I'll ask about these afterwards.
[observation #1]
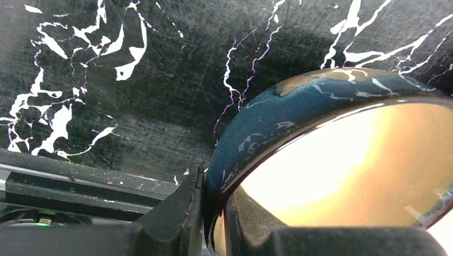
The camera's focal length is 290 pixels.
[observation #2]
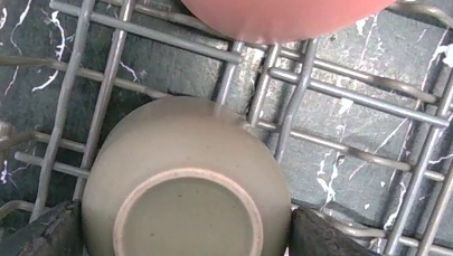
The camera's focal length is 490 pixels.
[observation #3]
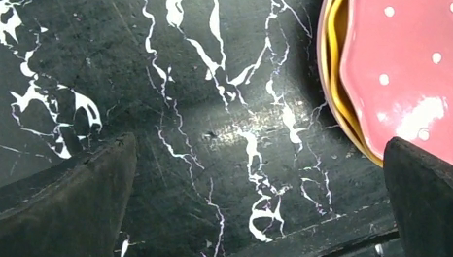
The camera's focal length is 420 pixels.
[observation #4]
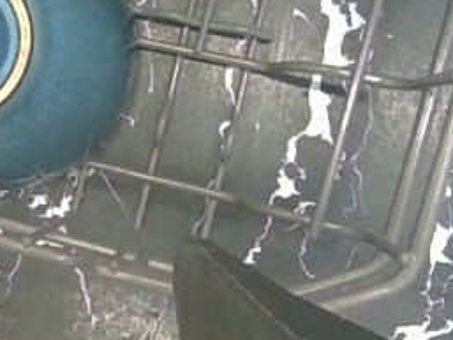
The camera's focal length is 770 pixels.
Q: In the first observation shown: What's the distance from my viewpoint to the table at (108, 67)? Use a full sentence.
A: The z-distance from the camera to the table at (108, 67) is 5.5 inches.
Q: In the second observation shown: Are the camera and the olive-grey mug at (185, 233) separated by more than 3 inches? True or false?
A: true
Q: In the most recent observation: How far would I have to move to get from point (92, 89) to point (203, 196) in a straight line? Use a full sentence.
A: The distance of point (92, 89) from point (203, 196) is about 3.2 inches.
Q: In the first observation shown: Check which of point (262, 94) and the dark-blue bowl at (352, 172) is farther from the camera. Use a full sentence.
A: Depth comparison of point (262, 94) and the dark-blue bowl at (352, 172): the farther is the dark-blue bowl at (352, 172).
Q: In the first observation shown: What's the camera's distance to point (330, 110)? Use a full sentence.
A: Measured from the camera, point (330, 110) is 3.5 inches away.
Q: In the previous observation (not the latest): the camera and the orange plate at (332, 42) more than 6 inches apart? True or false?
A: true
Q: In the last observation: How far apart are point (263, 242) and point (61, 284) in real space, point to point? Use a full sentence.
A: The estimated distance from point (61, 284) to point (263, 242) is 3.6 inches.
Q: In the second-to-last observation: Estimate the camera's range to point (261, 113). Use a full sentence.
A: The camera is separated from point (261, 113) by 12.1 inches.
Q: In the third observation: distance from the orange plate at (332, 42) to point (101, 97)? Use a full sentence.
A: The actual distance between the orange plate at (332, 42) and point (101, 97) is close to 6.2 inches.
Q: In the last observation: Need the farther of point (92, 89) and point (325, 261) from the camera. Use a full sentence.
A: Between point (325, 261) and point (92, 89), the one that lies farther from the camera is point (325, 261).
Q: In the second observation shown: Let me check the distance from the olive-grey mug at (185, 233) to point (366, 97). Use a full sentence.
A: The 3D distance between the olive-grey mug at (185, 233) and point (366, 97) comes to 3.9 inches.
